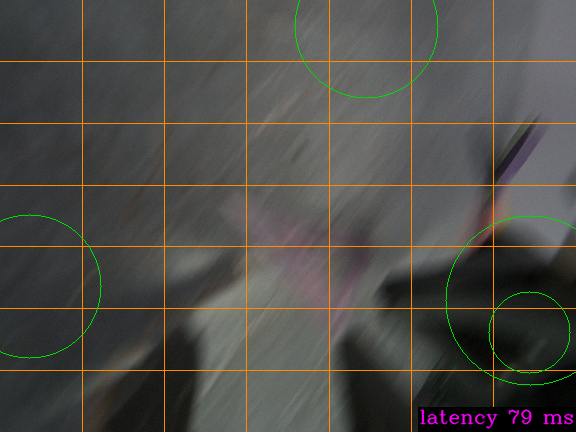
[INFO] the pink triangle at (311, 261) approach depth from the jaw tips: 5cm
